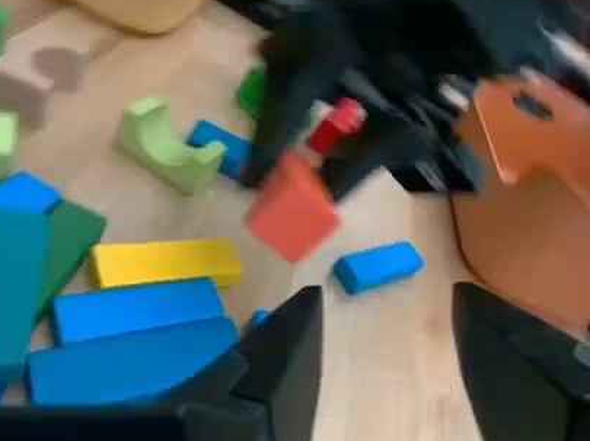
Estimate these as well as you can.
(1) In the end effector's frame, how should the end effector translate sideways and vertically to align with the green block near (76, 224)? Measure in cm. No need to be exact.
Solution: 14 centimeters left, then 3 centimeters down.
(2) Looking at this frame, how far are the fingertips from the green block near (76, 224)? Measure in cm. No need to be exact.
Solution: Approximately 19 centimeters.
